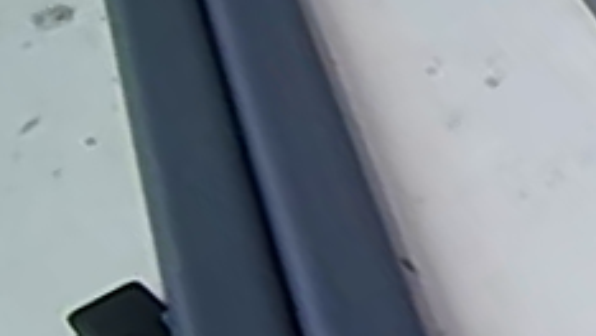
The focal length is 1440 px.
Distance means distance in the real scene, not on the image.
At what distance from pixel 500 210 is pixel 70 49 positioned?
146mm

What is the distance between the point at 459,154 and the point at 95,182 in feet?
0.332

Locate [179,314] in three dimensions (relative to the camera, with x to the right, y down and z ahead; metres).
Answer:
(-0.029, 0.036, 0.355)

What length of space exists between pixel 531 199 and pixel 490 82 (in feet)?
0.163

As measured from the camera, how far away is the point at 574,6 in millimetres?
448

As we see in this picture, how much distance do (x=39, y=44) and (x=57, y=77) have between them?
2.0 cm

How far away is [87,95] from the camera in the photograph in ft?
1.396

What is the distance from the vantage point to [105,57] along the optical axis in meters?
0.442

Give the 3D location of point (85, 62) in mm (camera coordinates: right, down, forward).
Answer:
(-65, -33, 441)

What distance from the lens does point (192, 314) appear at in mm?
356

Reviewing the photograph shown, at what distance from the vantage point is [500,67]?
1.405 feet

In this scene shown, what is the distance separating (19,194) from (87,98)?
1.69 inches

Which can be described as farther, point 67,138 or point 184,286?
point 67,138

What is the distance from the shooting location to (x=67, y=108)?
0.420m

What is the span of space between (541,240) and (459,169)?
0.033 meters

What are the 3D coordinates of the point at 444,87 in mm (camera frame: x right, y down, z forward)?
(42, -23, 424)

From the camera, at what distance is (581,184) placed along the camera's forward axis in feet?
1.292

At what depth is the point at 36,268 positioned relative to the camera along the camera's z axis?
1.215ft

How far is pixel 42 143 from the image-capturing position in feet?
1.346
